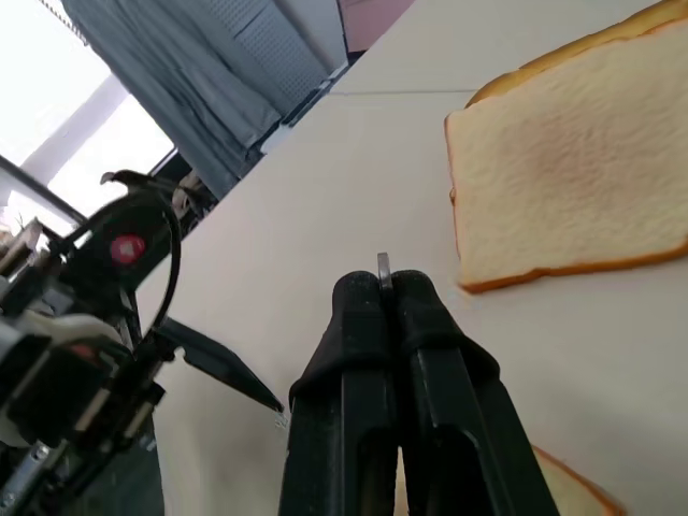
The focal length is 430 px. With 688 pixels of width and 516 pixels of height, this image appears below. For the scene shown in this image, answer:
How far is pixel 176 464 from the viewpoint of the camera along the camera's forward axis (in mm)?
293

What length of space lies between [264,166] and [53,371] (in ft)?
1.463

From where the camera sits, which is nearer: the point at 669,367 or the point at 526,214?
the point at 669,367

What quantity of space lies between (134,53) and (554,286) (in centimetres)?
130.0

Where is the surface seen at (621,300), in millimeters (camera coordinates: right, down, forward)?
(125, 18, 184)

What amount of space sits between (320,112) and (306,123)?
24mm

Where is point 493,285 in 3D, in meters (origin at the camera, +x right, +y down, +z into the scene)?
(0.083, 0.014, 0.226)

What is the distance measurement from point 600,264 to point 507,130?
0.086m

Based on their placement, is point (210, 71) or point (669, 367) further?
point (210, 71)

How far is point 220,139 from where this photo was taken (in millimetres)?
1278

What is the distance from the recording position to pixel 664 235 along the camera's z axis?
178 millimetres

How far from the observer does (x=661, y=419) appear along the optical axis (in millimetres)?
149

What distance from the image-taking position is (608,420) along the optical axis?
15.8 centimetres

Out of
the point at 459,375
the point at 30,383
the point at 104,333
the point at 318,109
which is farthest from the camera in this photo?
the point at 318,109

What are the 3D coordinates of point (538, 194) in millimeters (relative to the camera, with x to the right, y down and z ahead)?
(101, -33, 214)

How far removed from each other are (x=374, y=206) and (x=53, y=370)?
24.5 cm

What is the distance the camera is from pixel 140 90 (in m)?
1.184

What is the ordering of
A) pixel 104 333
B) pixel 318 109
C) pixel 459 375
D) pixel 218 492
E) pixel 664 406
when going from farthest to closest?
pixel 318 109 → pixel 218 492 → pixel 104 333 → pixel 664 406 → pixel 459 375

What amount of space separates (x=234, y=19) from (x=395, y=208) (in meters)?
1.215

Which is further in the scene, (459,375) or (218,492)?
(218,492)

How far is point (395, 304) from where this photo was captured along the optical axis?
0.087 meters

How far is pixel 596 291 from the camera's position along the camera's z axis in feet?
0.637

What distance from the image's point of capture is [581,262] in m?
0.197
